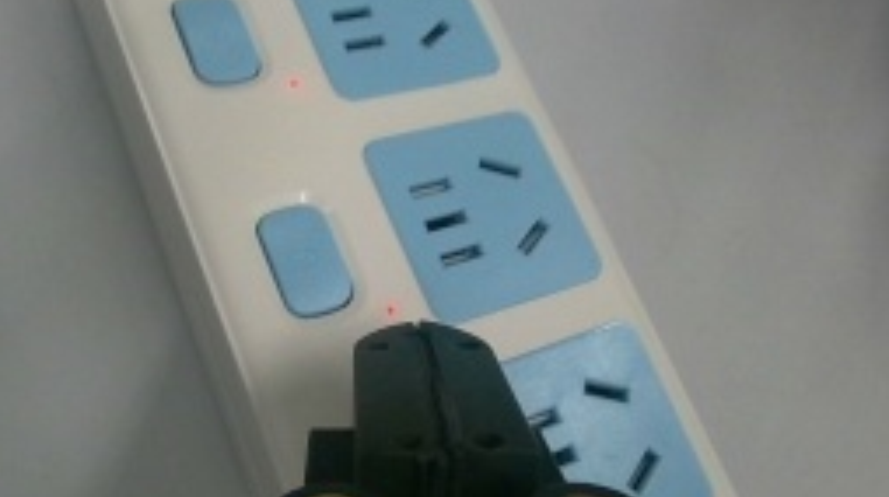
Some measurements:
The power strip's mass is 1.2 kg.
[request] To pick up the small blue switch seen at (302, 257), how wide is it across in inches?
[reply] 0.4 inches.
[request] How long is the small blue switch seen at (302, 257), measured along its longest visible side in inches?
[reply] 0.7 inches.
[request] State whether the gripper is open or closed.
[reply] It looks closed.
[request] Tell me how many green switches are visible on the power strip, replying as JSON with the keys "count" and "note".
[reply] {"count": 0, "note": "The visible switches are blue, not green."}
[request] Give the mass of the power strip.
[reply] 1.2 kg
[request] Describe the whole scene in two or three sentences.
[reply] A pale power strip with blue socket panels and blue switches lies diagonally across a plain grey surface. Small red lights glow near the switches. The dark gripper reaches in from the bottom edge, in front of part of the strip.
